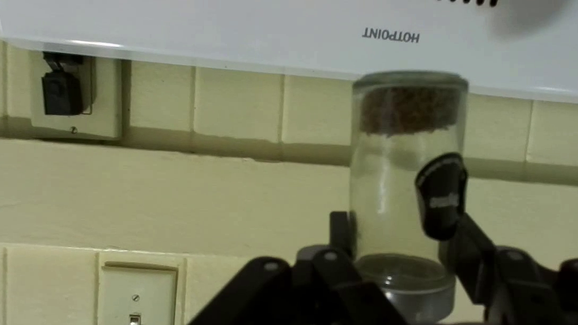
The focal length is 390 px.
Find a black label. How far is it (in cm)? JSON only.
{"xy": [441, 176], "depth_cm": 14.5}
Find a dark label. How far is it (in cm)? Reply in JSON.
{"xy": [378, 33], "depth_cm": 31.1}
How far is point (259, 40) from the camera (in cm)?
30.7
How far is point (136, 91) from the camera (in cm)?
36.3
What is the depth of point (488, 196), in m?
0.378
